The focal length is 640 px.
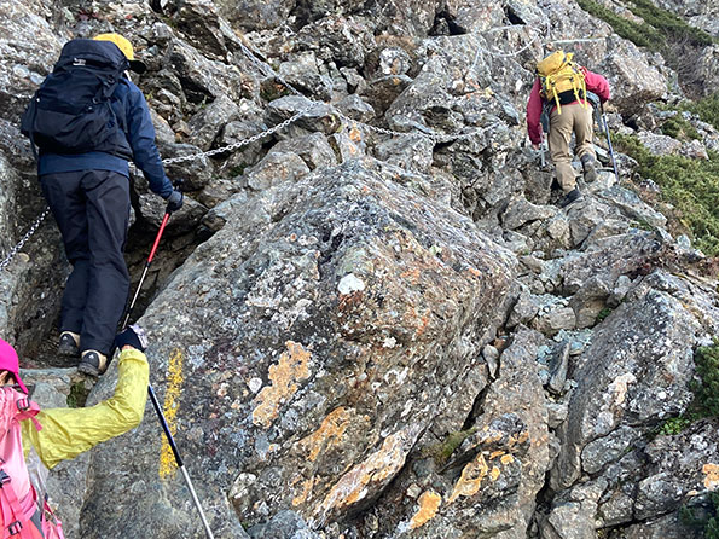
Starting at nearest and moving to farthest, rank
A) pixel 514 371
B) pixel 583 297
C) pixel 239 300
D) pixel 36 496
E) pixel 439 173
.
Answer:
pixel 36 496
pixel 239 300
pixel 514 371
pixel 583 297
pixel 439 173

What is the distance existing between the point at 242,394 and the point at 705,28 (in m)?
35.7

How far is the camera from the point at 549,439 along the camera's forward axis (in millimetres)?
6854

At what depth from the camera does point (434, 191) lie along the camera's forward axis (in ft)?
31.5

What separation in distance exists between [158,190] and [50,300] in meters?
1.58

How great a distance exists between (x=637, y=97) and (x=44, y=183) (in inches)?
734

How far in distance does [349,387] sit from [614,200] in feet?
25.6

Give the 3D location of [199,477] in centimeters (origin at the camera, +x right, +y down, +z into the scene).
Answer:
(-126, 167, 507)

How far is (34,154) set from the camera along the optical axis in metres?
7.26

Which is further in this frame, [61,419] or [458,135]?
[458,135]

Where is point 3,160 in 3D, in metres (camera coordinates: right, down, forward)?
(-3.65, -1.10, 6.92)

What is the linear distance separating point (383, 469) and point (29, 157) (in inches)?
198

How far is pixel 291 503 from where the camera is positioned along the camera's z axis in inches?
206

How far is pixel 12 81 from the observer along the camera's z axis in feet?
25.4

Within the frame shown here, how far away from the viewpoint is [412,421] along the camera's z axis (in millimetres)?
6004

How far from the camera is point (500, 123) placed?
1190 cm

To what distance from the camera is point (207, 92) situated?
9812mm

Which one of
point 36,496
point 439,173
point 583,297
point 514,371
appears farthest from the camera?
point 439,173

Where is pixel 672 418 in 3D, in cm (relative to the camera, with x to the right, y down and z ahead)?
(339, 162, 661)

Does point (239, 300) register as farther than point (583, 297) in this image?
No

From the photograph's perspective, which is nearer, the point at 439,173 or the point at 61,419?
the point at 61,419

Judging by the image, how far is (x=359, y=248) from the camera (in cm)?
587

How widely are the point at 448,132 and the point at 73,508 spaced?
354 inches
